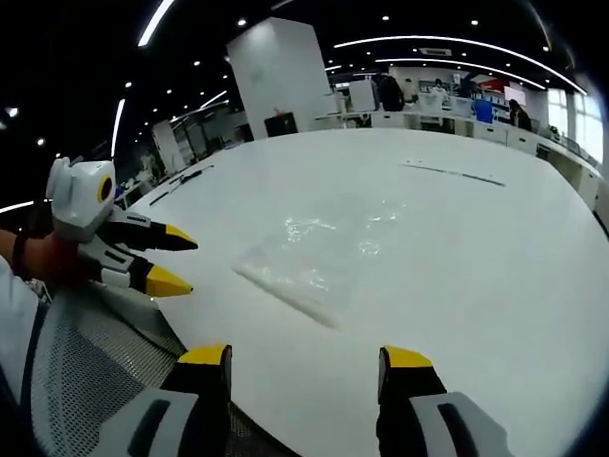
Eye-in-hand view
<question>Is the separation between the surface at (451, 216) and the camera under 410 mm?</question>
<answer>yes</answer>
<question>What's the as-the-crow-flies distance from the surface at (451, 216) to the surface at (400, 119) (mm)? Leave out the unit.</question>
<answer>2040</answer>
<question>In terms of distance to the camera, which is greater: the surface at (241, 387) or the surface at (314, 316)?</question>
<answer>surface at (314, 316)</answer>
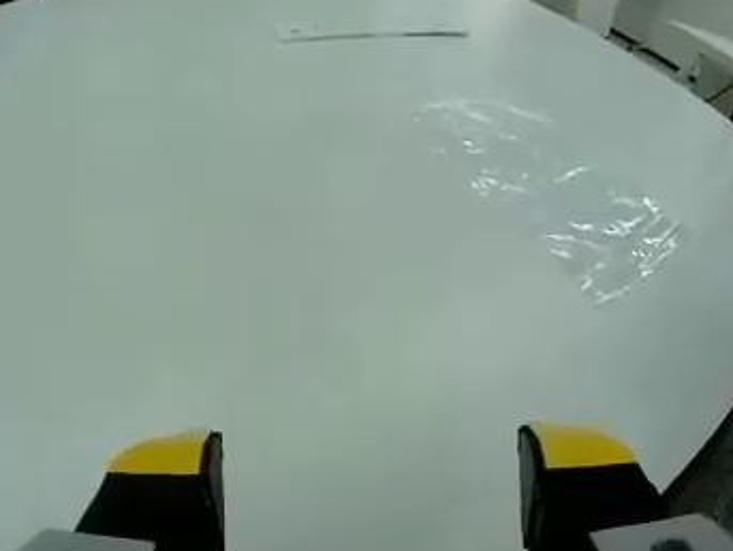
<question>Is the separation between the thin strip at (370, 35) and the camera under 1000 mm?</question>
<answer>yes</answer>
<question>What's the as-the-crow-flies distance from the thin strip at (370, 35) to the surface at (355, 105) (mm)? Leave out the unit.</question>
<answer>227</answer>
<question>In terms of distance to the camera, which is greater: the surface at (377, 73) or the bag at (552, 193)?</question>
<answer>surface at (377, 73)</answer>
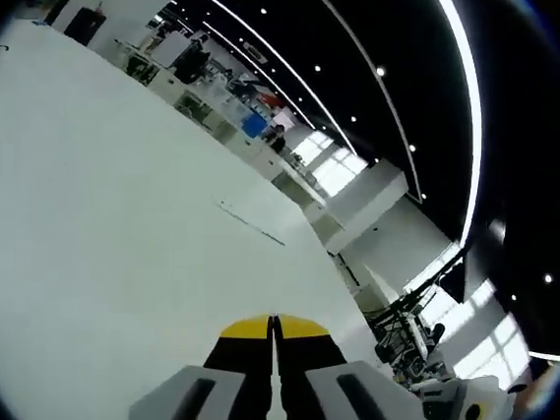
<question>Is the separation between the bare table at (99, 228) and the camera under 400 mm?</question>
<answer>yes</answer>
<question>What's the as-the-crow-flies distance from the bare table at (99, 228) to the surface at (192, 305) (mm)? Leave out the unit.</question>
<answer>173</answer>
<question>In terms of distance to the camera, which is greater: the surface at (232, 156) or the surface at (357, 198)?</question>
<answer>surface at (357, 198)</answer>
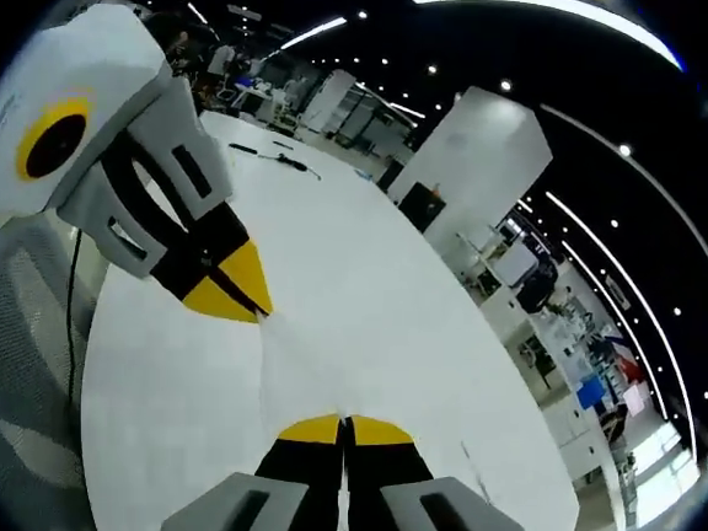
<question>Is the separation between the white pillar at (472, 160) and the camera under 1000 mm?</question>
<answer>no</answer>
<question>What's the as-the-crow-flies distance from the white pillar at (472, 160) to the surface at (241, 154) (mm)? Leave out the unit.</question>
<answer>2233</answer>
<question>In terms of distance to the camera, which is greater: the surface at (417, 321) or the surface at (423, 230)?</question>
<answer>surface at (423, 230)</answer>
